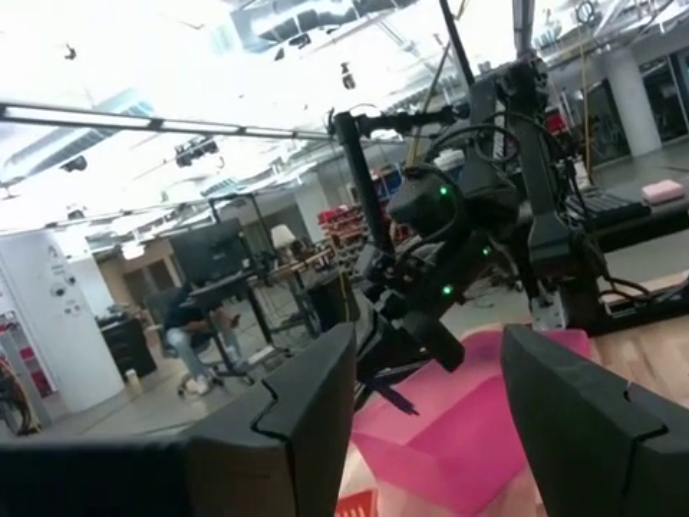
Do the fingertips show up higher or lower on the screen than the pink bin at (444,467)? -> higher
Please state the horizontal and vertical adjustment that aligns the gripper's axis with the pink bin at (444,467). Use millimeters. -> right by 38 mm, then down by 262 mm
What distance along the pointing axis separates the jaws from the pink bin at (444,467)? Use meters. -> 0.233 m
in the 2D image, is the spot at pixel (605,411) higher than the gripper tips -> no
